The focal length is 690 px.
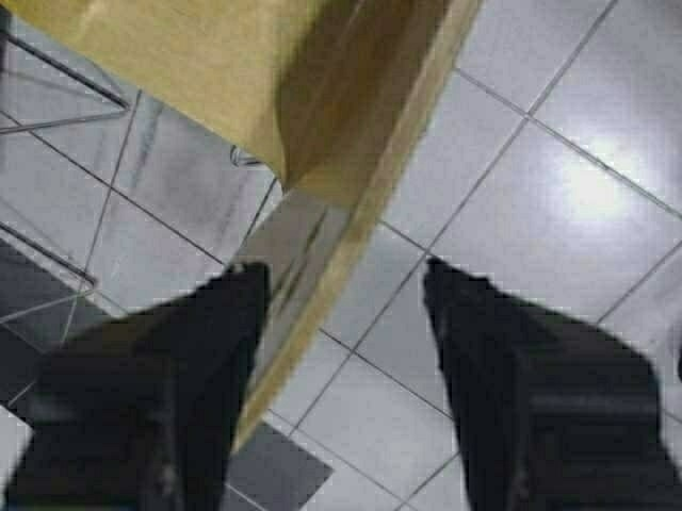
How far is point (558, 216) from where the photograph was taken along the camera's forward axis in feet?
3.348

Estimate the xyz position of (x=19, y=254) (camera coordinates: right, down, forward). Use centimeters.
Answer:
(-73.4, 3.4, 143.0)

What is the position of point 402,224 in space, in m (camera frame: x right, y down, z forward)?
(0.046, -0.023, 1.112)

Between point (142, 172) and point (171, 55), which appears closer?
point (171, 55)

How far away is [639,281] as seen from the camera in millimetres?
1033

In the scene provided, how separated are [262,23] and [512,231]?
567 millimetres

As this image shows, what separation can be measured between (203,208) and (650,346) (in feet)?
2.559

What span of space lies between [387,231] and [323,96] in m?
0.537

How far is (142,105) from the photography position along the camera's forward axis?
1.150 metres

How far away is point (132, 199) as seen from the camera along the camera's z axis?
1.260m

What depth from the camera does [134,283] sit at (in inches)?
53.68

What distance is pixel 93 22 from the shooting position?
614 millimetres

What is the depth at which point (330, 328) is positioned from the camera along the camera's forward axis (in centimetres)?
127.6

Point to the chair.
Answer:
[352, 203]

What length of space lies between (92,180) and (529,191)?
787mm

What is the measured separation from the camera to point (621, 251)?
3.340 feet

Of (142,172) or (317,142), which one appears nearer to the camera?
(317,142)
